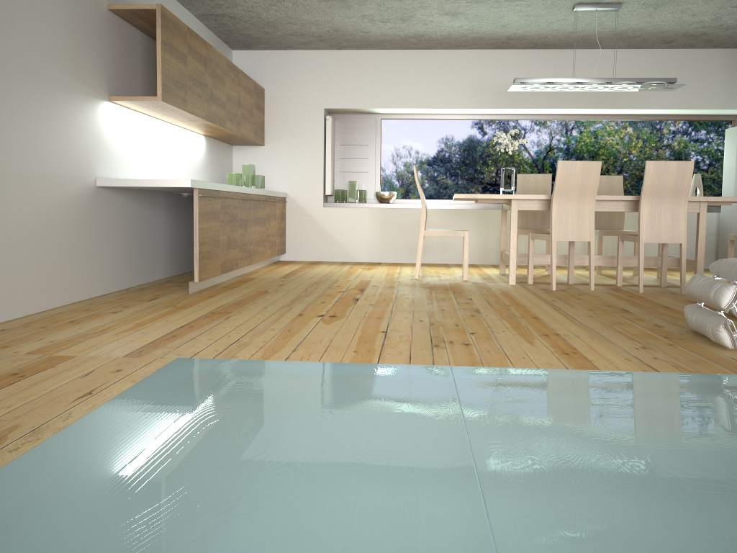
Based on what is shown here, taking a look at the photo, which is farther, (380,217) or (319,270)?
(380,217)

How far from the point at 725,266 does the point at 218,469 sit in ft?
8.91

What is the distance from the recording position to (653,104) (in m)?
7.16

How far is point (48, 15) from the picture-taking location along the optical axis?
3.71 meters

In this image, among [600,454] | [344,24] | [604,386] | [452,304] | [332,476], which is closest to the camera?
[332,476]

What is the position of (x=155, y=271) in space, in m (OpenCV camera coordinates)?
(-1.78, 0.12, 5.33)

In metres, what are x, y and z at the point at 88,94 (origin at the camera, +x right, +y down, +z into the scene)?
(-1.83, -1.07, 4.18)

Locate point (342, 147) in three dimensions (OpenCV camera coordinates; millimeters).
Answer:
(-312, -1337, 7802)

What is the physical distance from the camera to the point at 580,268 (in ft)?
23.0

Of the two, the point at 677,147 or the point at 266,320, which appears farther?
the point at 677,147

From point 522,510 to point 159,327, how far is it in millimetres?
2397

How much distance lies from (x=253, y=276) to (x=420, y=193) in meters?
1.67

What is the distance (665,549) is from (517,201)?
434 centimetres

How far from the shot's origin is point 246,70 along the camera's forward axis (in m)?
7.45

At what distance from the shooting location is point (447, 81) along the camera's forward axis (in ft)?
23.9

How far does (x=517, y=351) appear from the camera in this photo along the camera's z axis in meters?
2.80

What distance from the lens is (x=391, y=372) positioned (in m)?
2.41

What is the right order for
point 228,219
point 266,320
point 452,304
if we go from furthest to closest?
1. point 228,219
2. point 452,304
3. point 266,320

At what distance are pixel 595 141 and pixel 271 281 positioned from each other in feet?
14.7

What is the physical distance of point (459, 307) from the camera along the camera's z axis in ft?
13.4

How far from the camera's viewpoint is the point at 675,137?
24.9ft

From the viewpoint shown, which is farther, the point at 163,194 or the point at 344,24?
the point at 344,24

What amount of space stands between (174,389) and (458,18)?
5.03 m
